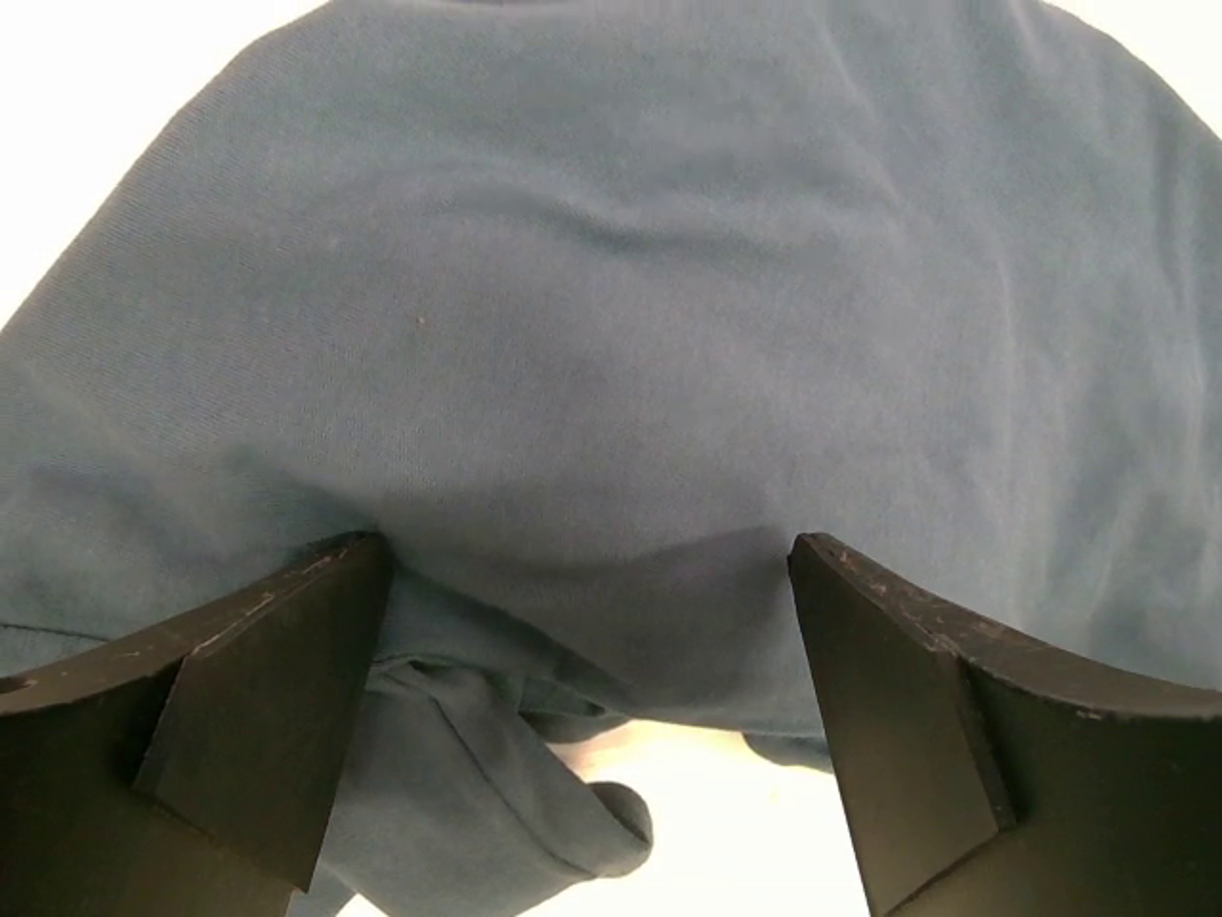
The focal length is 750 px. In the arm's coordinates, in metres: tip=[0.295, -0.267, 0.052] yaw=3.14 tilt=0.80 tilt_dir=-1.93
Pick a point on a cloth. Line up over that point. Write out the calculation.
Cloth: at (592, 300)
Going straight down, the gripper lands at: (581, 545)
Error right in the picture: about 0.005 m
Error up in the picture: about 0.049 m
Picture right, in the arm's axes = (cos(yaw), sin(yaw)) = (cos(3.14), sin(3.14)) = (-1.000, 0.002)
Picture up, in the arm's axes = (-sin(yaw), cos(yaw)) = (-0.002, -1.000)
Move = error right * picture right + error up * picture up = 0.005 * (-1.000, 0.002) + 0.049 * (-0.002, -1.000) = (-0.005, -0.049) m
Target = tip + move = (0.295, -0.267) + (-0.005, -0.049) = (0.290, -0.316) m
Distance to move = sqrt((-0.005)^2 + (-0.049)^2) = 0.049 m
Lined up before the move (within 0.02 m)? 0.049 >= 0.02, so no
